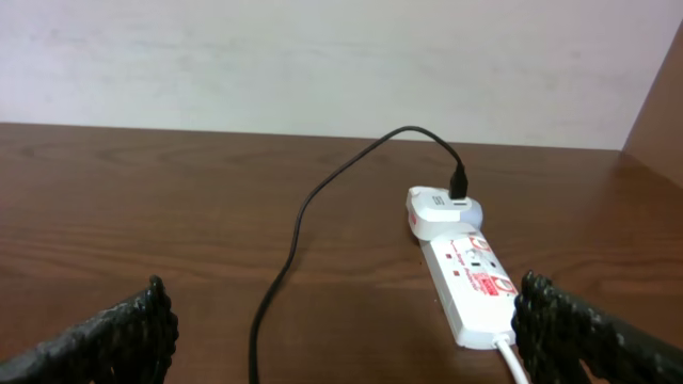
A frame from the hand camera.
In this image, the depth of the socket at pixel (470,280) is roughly 11 inches.
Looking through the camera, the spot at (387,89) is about 23 inches away.
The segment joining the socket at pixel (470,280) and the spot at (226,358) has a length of 8 inches.
